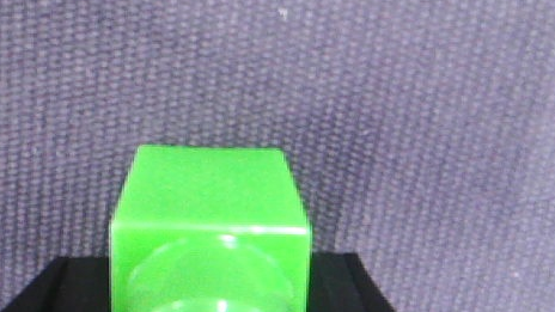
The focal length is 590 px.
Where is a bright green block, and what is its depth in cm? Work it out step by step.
Location: (211, 230)
Endpoints: (112, 290), (305, 296)
Size in the image = √((305 − 112)² + (296 − 290)²) = 193 px
Real size ≈ 2.9 cm
Depth = focal length × real size / size in the image = 590 × 2.9 / 193 = 8.9 cm
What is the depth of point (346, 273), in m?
0.098
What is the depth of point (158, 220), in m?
0.087
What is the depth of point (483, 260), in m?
0.128
